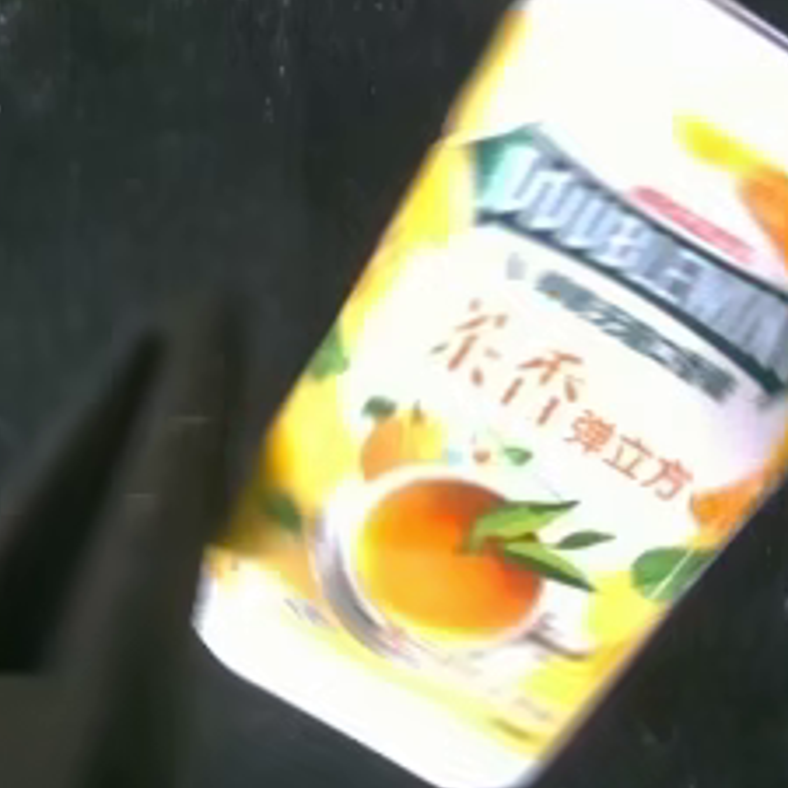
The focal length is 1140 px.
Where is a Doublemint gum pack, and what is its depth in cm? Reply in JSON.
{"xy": [684, 236], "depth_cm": 9.0}
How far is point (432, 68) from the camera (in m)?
0.13
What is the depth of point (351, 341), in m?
0.10
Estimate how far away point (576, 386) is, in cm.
9.5
